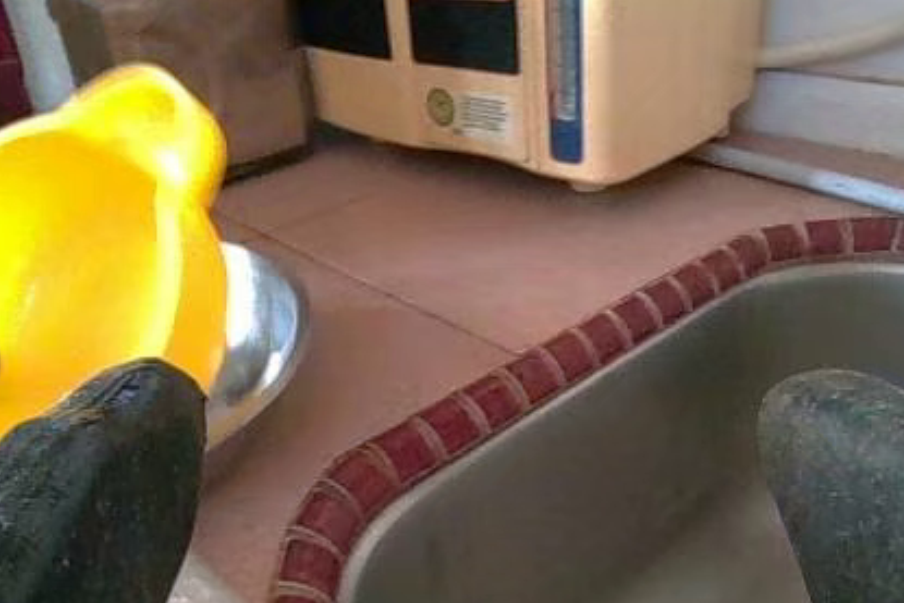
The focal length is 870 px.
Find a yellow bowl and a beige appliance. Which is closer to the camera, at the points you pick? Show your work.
Yellow bowl: at (62, 244), depth ≈ 28.5 cm
Beige appliance: at (552, 16), depth ≈ 36.0 cm
Depths: 28.5 < 36.0
Answer: yellow bowl
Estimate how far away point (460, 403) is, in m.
0.290
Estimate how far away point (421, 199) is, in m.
0.446
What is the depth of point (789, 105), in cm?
45.9
